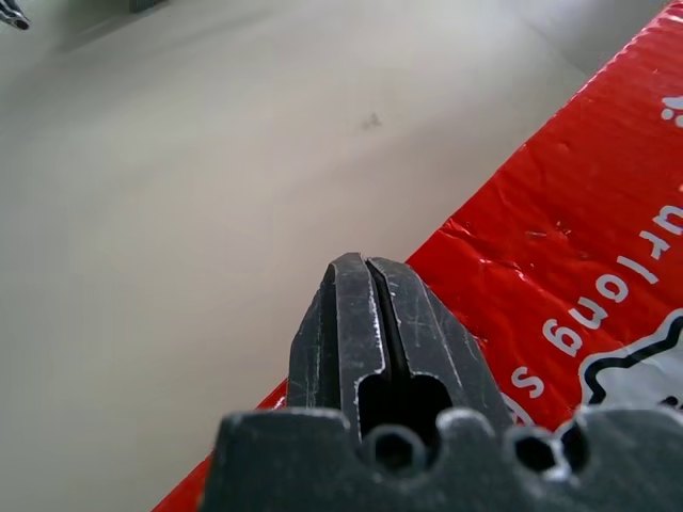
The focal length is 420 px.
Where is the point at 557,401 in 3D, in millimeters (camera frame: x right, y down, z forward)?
(50, 34, 95)

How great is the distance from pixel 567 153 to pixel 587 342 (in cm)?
5.6

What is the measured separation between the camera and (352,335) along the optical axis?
67 mm

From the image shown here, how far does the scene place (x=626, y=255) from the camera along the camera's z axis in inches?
4.14

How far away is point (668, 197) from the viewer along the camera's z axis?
0.359ft

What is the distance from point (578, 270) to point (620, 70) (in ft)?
0.236

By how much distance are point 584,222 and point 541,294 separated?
0.025m

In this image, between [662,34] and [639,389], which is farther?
[662,34]

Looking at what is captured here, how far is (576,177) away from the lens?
0.387 ft

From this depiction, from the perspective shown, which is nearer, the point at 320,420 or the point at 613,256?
the point at 320,420

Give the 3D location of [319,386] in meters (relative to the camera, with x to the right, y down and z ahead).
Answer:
(-0.003, 0.020, 0.063)

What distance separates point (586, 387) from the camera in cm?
9.5

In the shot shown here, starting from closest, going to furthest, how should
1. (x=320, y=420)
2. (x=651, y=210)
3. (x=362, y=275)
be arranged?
(x=320, y=420), (x=362, y=275), (x=651, y=210)

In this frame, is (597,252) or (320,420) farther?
(597,252)

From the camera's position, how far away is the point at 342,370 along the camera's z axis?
62mm

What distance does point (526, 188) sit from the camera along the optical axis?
12.0 cm

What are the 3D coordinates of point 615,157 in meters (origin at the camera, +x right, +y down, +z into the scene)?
(0.078, -0.027, 0.118)

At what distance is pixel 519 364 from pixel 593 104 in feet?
0.280

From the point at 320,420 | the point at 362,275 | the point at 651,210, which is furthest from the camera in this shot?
the point at 651,210

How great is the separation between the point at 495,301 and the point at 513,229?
0.87 inches

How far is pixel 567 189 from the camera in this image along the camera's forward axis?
117mm

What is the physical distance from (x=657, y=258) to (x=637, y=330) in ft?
0.063

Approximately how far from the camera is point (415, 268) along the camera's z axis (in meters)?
0.115
